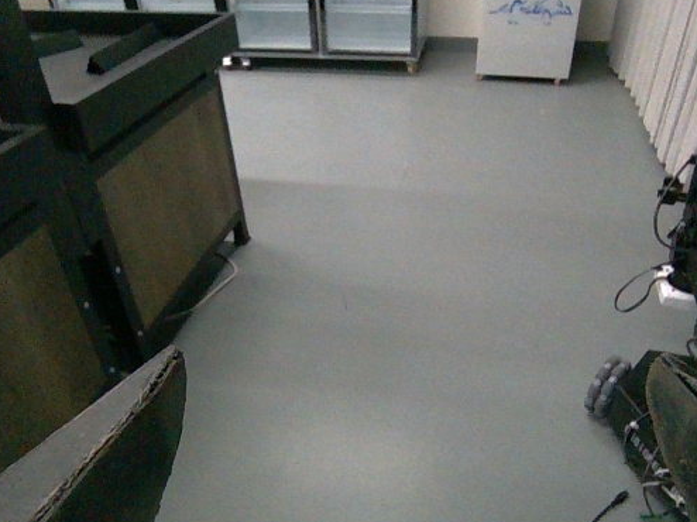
What is the Euclidean distance between pixel (146,466) and pixel (17,480)? [centimetres] Answer in JSON. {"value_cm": 1.9}
Does the gap between the lens and pixel (17,480) exceed 3 centimetres? Answer in JSON. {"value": true}
So how far away from us is pixel (682,397) in this picture? [centimetres] Answer in JSON. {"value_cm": 8.9}
i need the depth for pixel (693,401)
[centimetres] Answer in JSON. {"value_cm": 8.6}
How far apart are pixel (120,481) and pixel (682,397) in real space, point to point? [centimetres] Answer in JSON. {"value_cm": 8.6}
